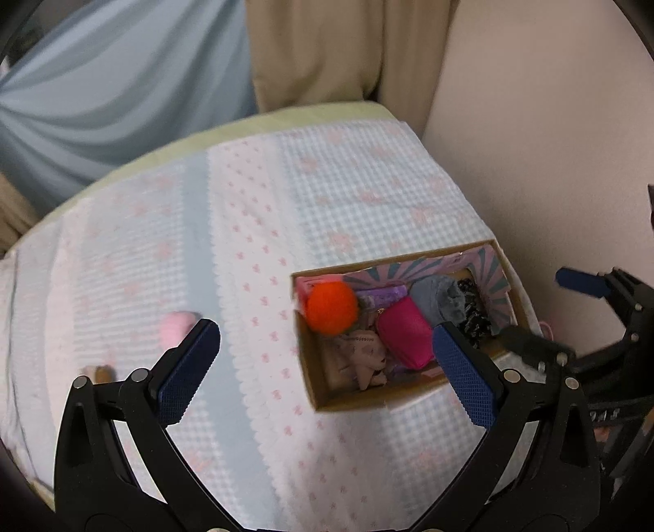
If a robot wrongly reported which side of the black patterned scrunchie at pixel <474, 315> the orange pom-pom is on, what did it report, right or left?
right
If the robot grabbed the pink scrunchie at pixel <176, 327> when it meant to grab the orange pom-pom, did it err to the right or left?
left
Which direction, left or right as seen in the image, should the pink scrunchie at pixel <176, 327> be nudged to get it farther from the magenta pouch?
left
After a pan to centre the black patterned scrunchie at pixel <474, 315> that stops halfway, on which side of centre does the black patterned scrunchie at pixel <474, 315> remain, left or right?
right
